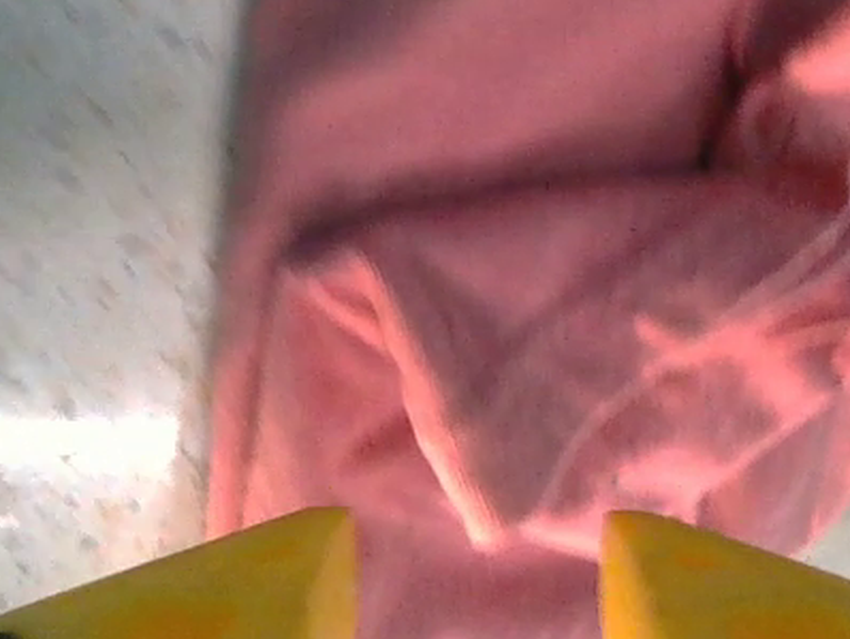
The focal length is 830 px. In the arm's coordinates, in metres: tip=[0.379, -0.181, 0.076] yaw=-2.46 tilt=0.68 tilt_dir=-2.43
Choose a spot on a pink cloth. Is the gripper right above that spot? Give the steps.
Pink cloth: pixel (592, 165)
Where the gripper would land: (261, 347)
Gap right in the picture ≈ 0.072 m
Gap up in the picture ≈ 0.015 m
Picture right, in the arm's axes = (cos(yaw), sin(yaw)) = (cos(-2.46), sin(-2.46)) = (-0.777, -0.630)
Picture up, in the arm's axes = (-sin(yaw), cos(yaw)) = (0.630, -0.777)
Move = gap right * picture right + gap up * picture up = 0.072 * (-0.777, -0.630) + 0.015 * (0.630, -0.777) = (-0.046, -0.057) m
Target = tip + move = (0.379, -0.181) + (-0.046, -0.057) = (0.333, -0.238) m
Distance to move = sqrt((-0.046)^2 + (-0.057)^2) = 0.073 m
Lined up (within 0.02 m)? 0.073 >= 0.02, so no
